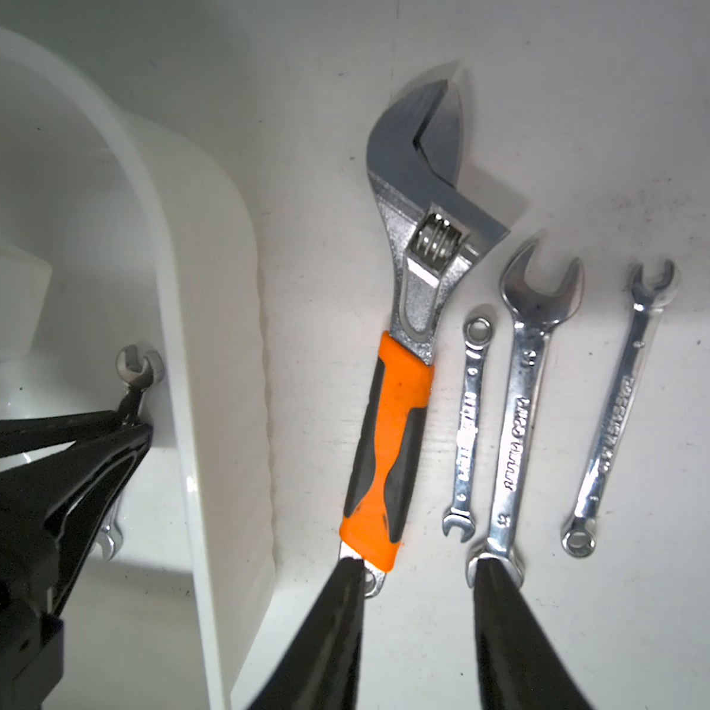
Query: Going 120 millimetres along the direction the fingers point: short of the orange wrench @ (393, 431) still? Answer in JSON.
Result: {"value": false}
